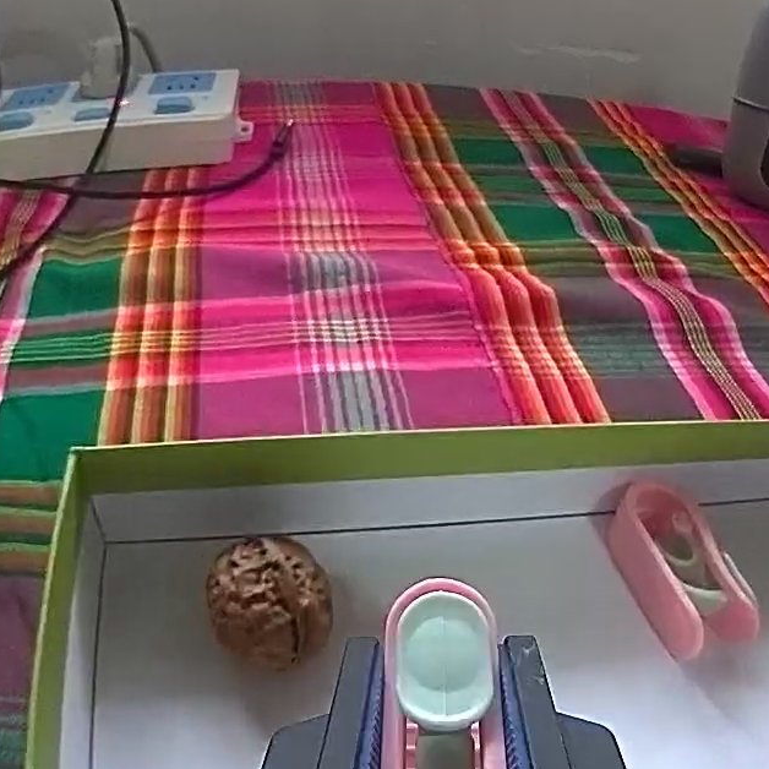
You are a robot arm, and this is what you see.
Moving the pink clip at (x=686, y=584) horizontally to reach the walnut: right or left?

left

Considering only width, is the pink clip too wide to pass between fingers opened to 0.01 m?

Yes.

The walnut wider than 0.053 m?

No.

